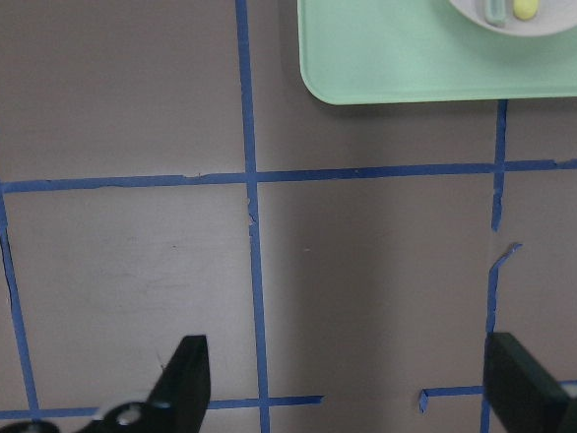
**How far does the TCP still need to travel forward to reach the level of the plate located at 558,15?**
30 cm ahead.

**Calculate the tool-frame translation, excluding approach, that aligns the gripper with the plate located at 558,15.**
You'd move 20 cm right and 18 cm up.

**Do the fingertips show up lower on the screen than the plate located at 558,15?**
Yes.

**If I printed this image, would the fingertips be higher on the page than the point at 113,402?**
Yes.

